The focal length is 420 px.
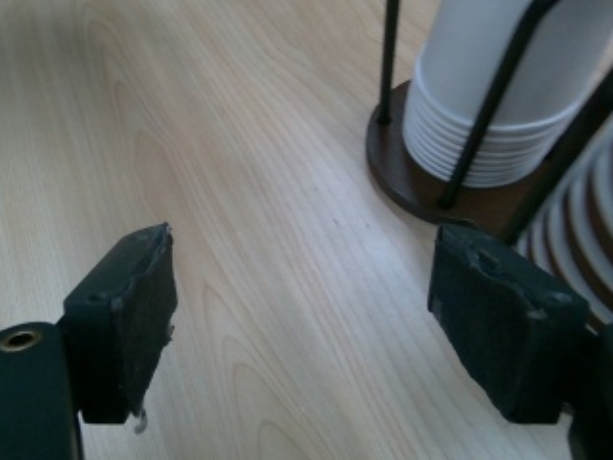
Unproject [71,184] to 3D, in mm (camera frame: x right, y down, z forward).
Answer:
(-156, -30, 263)

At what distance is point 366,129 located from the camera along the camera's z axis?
25.2 centimetres

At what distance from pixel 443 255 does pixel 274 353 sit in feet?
0.43

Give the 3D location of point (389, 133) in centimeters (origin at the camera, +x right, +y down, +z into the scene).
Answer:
(4.8, -5.7, 24.9)

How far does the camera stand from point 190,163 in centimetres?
26.4

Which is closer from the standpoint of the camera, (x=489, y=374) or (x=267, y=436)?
(x=489, y=374)

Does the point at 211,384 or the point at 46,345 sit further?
the point at 211,384

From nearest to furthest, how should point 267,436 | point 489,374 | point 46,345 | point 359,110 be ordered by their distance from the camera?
1. point 46,345
2. point 489,374
3. point 267,436
4. point 359,110

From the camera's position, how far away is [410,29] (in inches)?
11.97

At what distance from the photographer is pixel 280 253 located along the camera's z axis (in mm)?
230

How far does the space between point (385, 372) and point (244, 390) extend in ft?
0.22

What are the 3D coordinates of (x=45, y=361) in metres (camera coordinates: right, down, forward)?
(-0.039, 0.019, 0.058)

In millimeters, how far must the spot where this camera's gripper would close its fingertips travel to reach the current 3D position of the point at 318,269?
113

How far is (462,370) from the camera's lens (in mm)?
197

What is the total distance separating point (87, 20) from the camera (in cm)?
34.3

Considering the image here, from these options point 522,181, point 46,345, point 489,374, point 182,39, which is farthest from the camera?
point 182,39

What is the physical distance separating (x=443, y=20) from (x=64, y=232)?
236 mm

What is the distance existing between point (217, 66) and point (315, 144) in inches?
4.18

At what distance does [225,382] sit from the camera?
0.20 m

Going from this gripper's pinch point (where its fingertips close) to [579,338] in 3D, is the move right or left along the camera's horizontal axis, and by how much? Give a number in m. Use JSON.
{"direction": "right", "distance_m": 0.045}

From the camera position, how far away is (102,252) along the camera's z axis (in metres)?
0.24

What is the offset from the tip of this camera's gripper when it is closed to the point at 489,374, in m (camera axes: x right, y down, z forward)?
(0.036, 0.021, -0.031)

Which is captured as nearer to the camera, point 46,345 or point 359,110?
point 46,345

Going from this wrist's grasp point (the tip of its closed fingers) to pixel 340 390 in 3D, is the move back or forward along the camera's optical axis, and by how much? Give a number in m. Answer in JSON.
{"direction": "forward", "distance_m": 0.084}

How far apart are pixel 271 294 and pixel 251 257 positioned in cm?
2.4

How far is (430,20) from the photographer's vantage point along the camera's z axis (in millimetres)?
307

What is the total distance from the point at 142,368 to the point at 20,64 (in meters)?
0.36
